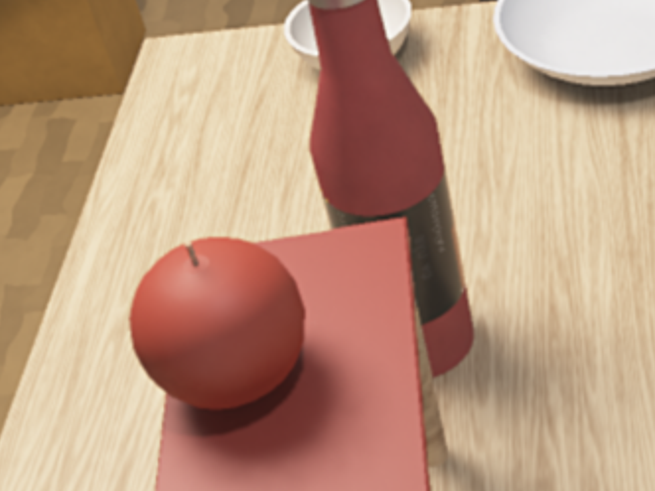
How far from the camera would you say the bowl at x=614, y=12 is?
about 0.834 m
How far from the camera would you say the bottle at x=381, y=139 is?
about 0.536 m
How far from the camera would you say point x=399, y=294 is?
about 0.479 m
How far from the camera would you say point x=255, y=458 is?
about 0.434 m
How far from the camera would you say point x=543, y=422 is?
about 0.596 m
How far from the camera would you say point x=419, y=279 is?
about 0.586 m
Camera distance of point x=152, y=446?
about 0.638 m
